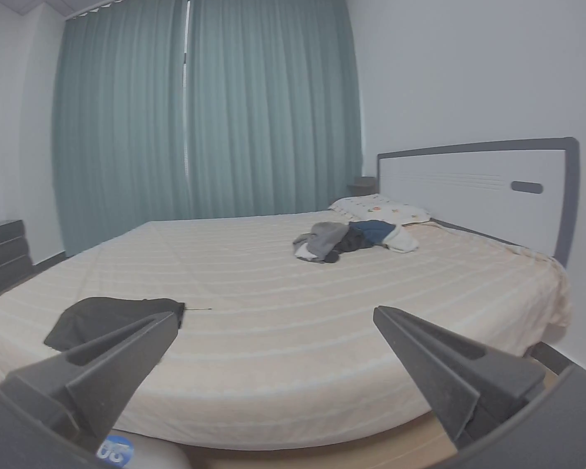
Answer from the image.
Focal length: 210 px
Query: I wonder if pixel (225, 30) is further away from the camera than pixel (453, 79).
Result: yes
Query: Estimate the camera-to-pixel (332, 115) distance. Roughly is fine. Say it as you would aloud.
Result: one hundred eighty-five centimetres
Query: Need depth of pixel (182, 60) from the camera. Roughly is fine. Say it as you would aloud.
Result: one hundred forty-three centimetres
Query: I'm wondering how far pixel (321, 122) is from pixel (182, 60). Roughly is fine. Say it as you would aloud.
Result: one hundred forty-six centimetres
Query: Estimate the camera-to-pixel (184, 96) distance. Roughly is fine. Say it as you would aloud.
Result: one hundred fifty-four centimetres
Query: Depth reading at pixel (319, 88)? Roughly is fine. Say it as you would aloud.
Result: one hundred seventy-six centimetres
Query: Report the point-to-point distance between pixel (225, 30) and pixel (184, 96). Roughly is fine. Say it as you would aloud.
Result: seventy-eight centimetres
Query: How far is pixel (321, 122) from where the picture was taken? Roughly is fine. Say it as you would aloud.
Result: one hundred eighty-five centimetres
